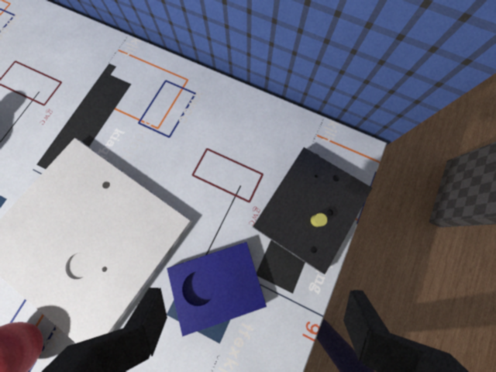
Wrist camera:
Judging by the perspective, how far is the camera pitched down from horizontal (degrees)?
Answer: 77
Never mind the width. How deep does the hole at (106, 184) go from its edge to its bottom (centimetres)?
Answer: 1
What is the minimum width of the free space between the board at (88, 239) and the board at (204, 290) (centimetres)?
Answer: 1
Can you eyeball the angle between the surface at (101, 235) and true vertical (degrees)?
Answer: 90
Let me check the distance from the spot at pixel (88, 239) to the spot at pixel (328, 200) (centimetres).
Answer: 29
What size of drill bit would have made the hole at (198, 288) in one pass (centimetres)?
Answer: 4
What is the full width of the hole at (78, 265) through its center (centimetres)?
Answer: 3
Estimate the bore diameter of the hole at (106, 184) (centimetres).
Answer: 1
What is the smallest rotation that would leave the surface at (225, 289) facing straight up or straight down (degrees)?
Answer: 0
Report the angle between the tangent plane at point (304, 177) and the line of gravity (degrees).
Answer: 90
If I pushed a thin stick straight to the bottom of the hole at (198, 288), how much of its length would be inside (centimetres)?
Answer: 1
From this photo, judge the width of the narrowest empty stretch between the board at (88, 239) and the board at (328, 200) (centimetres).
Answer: 8
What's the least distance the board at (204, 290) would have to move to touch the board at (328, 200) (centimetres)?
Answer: 2
